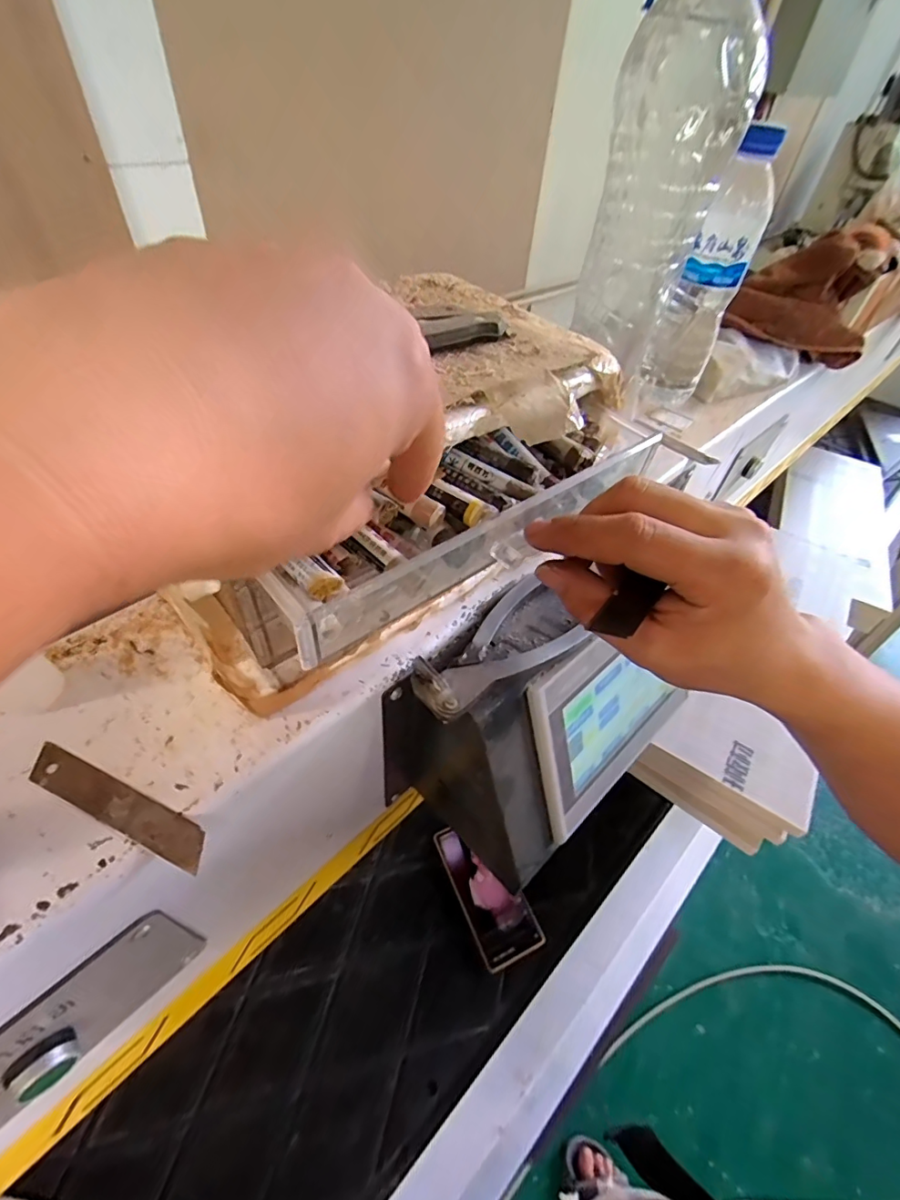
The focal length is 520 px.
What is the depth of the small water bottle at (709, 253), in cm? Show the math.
Opposite edges: (778, 125), (651, 415)
Physical size ~ 29.5 cm
Size in pixels = sqrt((778 - 651)**2 + (415 - 125)**2) = 317 px
Distance from the camera = focal length * physical size / size in pixels = 520 * 29.5 / 317 = 48.4 cm
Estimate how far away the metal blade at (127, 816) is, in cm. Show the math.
Opposite edges: (36, 760), (202, 852)
Physical size ~ 8.8 cm
Size in pixels = sqrt((202 - 36)**2 + (852 - 760)**2) = 190 px
Distance from the camera = focal length * physical size / size in pixels = 520 * 8.8 / 190 = 24.1 cm
